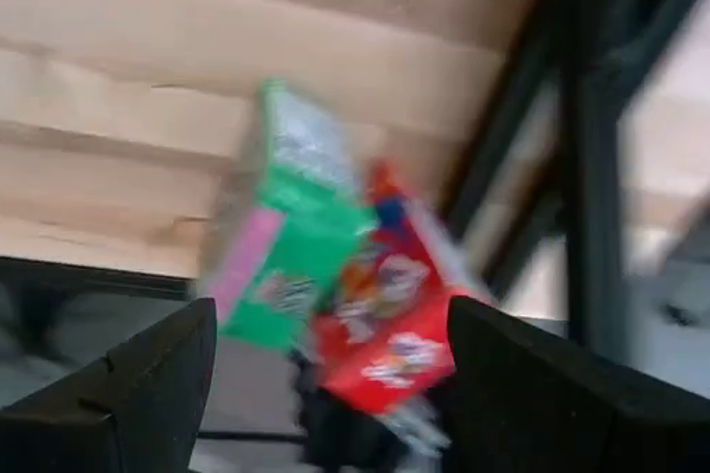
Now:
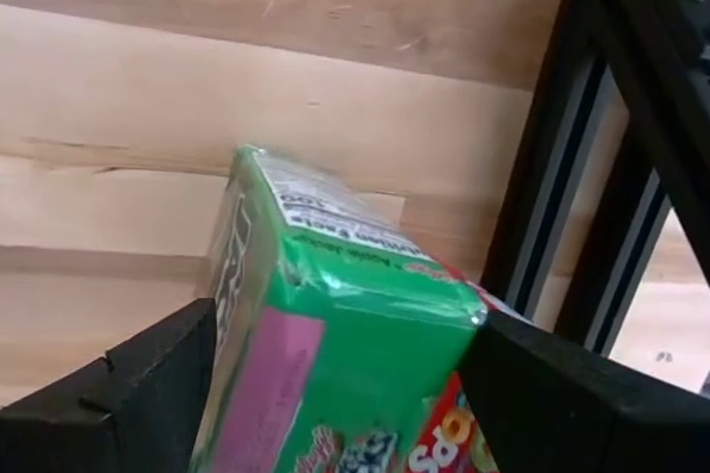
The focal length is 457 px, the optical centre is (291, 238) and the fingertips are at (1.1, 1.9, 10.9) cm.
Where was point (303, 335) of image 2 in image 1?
[271, 220]
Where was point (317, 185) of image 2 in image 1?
[309, 125]
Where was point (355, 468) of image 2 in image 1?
[294, 292]
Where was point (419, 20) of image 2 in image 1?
out of view
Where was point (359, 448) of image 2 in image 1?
[297, 283]
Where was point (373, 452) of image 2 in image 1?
[305, 286]
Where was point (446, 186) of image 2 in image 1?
[420, 122]
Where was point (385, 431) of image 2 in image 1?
[312, 277]
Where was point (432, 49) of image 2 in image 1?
[417, 13]
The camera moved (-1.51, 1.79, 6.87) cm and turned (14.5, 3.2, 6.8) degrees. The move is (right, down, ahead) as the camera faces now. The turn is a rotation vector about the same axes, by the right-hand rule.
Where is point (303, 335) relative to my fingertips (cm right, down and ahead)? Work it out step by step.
Match in image 1: (271, 220)
Lens distortion: small
Corrected for the turn = (271, 220) rotated by (-14.5, -3.2, -6.8) degrees = (249, 341)
Disparity in x = 249 - 303 = -54 px
Pixels from centre = 249 - 291 = -42 px
Depth = (focal length * move right - pixels from centre * move ahead) / disparity = (457 * (-1.51) - (-42) * 6.87) / (-54) = (-690.07 - (-288.54)) / (-54) = -401.53 / (-54) = 7.4 cm
Right of the camera = (x - centre x) * depth / focal length = (303 - 291) * 7.4 / 457 = 0.2 cm
Down from the camera = (y - centre y) * depth / focal length = (335 - 238) * 7.4 / 457 = 1.6 cm
From the fingertips = (right, down, depth) - fingertips = (0.2, 1.6, 7.4) - (1.1, 1.9, 10.9) = (-0.9, -0.3, -3.5) cm
Would closing now pinch that exact spot? maybe
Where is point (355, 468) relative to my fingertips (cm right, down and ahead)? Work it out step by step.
Match in image 1: (294, 292)
Lens distortion: small
Corrected for the turn = (294, 292) rotated by (-14.5, -3.2, -6.8) degrees = (282, 416)
Disparity in x = 282 - 355 = -73 px
Pixels from centre = 282 - 291 = -9 px
Depth = (focal length * move right - pixels from centre * move ahead) / disparity = (457 * (-1.51) - (-9) * 6.87) / (-73) = (-690.07 - (-61.83)) / (-73) = -628.24 / (-73) = 8.6 cm
Right of the camera = (x - centre x) * depth / focal length = (355 - 291) * 8.6 / 457 = 1.2 cm
Down from the camera = (y - centre y) * depth / focal length = (468 - 238) * 8.6 / 457 = 4.3 cm
From the fingertips = (right, down, depth) - fingertips = (1.2, 4.3, 8.6) - (1.1, 1.9, 10.9) = (0.1, 2.4, -2.3) cm
Would closing now pinch that exact spot? maybe
